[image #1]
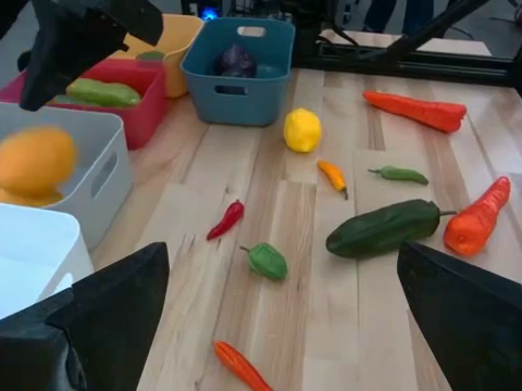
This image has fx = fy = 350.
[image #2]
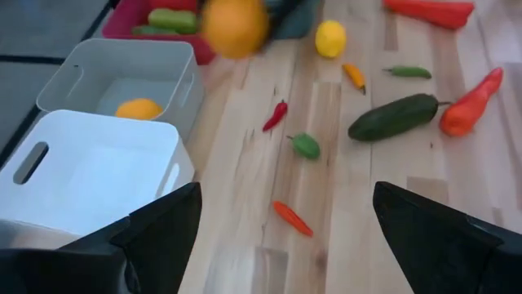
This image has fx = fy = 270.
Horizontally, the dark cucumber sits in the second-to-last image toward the right.
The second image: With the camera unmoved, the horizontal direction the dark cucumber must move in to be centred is left.
